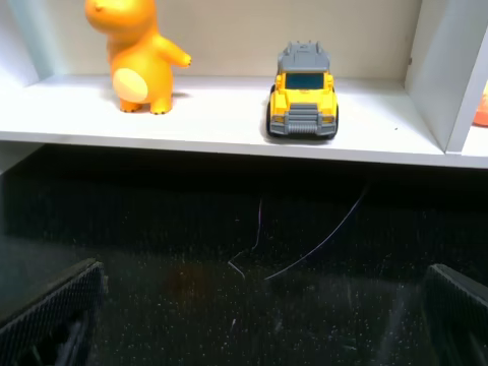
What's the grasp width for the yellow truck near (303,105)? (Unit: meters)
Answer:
~0.052 metres
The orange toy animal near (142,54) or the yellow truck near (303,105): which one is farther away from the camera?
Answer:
The orange toy animal
